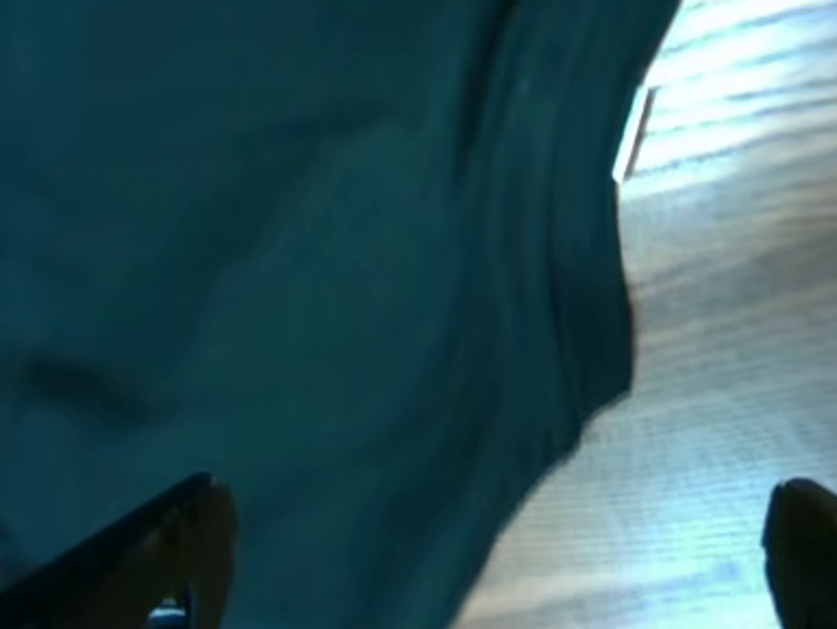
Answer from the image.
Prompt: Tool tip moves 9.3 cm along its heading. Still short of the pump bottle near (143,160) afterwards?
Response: not in the image

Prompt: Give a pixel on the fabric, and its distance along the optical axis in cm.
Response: (201,194), 24 cm

